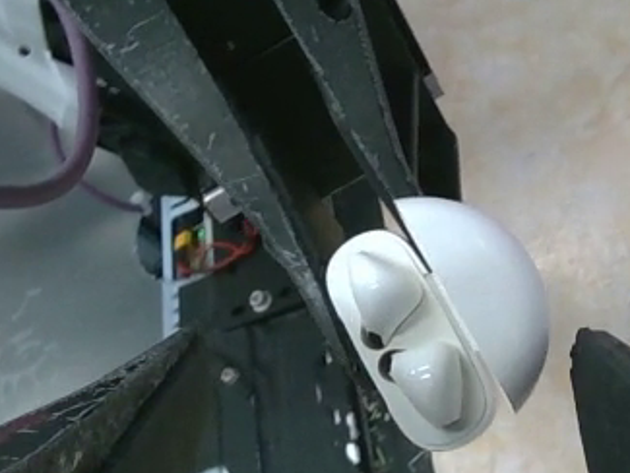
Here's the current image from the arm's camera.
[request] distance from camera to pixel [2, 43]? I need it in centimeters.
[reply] 40
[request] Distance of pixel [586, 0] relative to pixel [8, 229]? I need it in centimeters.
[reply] 49
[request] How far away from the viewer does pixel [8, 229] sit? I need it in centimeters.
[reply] 66
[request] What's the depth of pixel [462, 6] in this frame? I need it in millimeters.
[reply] 521
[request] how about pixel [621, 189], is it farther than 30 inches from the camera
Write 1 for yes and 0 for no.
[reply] 0
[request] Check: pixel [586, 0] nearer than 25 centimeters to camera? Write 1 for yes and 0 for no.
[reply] 0
